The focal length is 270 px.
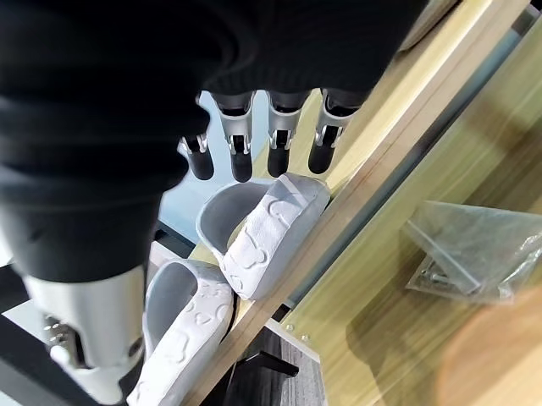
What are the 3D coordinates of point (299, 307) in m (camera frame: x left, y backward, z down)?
(-0.072, -0.466, 0.160)

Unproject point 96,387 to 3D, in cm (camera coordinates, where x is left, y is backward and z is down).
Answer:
(5.0, -8.2, 5.3)

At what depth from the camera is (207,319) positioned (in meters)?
0.172

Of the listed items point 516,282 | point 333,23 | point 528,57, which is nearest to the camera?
point 333,23

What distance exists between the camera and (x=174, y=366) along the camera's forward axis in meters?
0.163

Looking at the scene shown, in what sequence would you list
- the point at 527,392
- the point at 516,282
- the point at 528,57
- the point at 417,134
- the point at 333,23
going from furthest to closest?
the point at 528,57
the point at 516,282
the point at 527,392
the point at 417,134
the point at 333,23

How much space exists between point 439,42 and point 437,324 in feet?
0.965

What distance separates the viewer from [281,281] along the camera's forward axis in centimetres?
16.5

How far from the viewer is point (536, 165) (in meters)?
0.307

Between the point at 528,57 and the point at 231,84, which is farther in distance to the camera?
the point at 528,57

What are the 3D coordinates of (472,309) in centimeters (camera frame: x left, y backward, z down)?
(-22.5, -28.1, 9.9)

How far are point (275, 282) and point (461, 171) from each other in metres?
0.349

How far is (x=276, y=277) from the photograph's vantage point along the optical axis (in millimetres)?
153

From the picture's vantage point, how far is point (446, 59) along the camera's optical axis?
13.3 centimetres

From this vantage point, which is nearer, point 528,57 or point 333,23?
point 333,23

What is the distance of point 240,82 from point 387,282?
1.424ft

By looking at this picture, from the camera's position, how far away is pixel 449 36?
0.150 m

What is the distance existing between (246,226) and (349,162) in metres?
0.084

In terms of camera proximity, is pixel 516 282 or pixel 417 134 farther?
pixel 516 282

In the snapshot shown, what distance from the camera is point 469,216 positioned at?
0.317m

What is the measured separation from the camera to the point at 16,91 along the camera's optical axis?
42 mm

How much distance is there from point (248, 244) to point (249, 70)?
0.329ft

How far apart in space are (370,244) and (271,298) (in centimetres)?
29.8
